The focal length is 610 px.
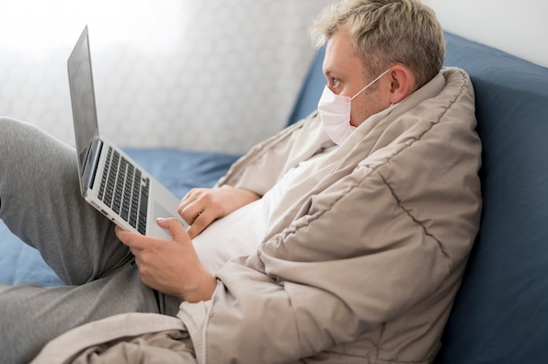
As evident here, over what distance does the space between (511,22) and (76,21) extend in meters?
1.45

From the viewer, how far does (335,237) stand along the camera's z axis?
39.6 inches

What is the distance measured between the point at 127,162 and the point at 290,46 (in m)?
1.17

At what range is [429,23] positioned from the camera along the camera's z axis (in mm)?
1219

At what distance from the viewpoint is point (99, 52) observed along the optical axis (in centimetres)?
221

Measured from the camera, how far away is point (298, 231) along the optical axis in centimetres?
103

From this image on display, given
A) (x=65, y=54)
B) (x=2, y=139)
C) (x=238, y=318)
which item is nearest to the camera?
(x=238, y=318)

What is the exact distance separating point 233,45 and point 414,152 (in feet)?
4.84

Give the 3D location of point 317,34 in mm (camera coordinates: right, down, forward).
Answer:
(107, -361, 1487)

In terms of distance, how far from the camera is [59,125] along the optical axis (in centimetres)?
226

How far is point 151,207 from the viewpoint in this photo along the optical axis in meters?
1.29

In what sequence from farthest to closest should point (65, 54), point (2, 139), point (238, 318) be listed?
point (65, 54) → point (2, 139) → point (238, 318)

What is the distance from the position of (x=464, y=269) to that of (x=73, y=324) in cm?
68

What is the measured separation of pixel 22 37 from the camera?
209cm

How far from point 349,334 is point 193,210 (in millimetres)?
550

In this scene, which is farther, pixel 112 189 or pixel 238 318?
pixel 112 189

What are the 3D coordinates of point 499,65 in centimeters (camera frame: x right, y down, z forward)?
(45, -23, 121)

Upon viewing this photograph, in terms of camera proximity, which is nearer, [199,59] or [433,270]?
[433,270]

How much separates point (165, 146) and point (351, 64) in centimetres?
134

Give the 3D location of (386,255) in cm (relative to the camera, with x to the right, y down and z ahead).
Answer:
(18, 12, 98)

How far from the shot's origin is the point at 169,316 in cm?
103

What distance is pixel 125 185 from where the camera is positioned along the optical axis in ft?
4.16

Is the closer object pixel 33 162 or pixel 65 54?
pixel 33 162
